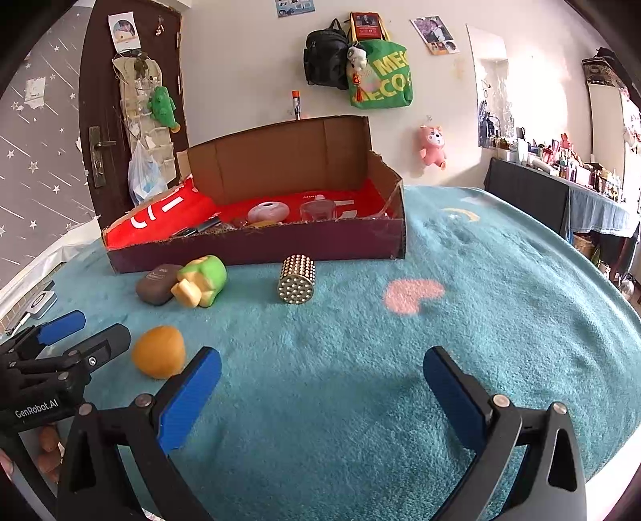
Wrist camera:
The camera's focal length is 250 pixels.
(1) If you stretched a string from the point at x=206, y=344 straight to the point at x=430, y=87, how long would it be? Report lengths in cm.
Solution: Roughly 149.8 cm.
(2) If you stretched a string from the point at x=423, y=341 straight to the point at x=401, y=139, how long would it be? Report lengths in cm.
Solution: Roughly 132.3 cm.
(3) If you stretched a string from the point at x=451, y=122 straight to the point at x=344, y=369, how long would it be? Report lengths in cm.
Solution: Roughly 148.2 cm.
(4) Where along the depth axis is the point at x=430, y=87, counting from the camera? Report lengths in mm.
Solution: 937 mm from the camera.
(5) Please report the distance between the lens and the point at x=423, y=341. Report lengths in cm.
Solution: 12.9 cm, roughly.
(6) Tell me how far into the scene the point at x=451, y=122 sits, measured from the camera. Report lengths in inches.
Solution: I'd estimate 40.6 in.
